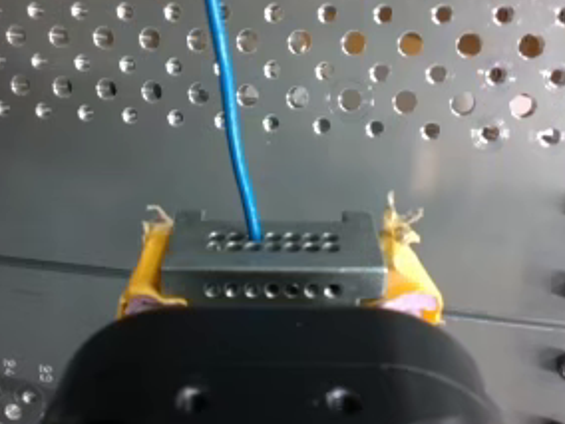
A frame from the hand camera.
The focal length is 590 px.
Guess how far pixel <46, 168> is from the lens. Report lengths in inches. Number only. 10.2
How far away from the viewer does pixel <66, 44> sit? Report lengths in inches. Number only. 9.6
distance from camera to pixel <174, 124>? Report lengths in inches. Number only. 9.5
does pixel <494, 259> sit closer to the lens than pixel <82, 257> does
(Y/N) Y
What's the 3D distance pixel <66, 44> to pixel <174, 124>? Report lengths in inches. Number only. 2.2
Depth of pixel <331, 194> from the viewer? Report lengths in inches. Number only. 9.3
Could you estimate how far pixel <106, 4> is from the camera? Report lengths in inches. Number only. 9.2
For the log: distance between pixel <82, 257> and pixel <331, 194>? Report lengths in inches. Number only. 4.6
